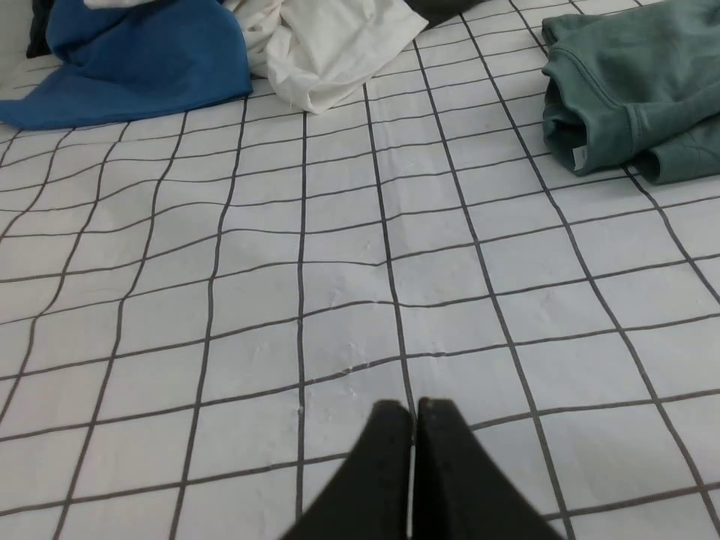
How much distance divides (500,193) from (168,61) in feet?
1.053

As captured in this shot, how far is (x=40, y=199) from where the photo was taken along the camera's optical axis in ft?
1.578

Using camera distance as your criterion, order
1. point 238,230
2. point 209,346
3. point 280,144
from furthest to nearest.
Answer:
point 280,144 → point 238,230 → point 209,346

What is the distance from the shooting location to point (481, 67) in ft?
1.691

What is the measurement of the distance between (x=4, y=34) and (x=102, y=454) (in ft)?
1.986

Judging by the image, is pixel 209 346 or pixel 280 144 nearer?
pixel 209 346

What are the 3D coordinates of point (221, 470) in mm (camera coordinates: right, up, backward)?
(-55, -80, -274)

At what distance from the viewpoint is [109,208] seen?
1.477 feet

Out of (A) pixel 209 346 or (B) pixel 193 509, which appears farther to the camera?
(A) pixel 209 346

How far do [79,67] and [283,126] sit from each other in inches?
10.16

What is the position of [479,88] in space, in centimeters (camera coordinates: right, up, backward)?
(8.7, 13.1, -48.9)

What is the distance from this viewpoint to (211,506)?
0.262 metres

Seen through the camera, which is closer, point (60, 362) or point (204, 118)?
point (60, 362)

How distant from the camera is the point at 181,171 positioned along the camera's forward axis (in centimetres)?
47.3

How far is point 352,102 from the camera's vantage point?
1.673 feet

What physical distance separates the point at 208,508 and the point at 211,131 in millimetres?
323

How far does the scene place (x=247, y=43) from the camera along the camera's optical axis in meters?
0.551

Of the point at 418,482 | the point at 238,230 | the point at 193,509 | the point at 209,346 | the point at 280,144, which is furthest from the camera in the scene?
the point at 280,144

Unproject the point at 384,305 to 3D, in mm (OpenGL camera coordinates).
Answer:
(12, -17, -326)

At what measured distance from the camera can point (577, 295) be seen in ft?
1.017

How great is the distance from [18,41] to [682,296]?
714 mm

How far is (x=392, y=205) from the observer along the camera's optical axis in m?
0.395

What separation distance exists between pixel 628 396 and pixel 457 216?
149mm
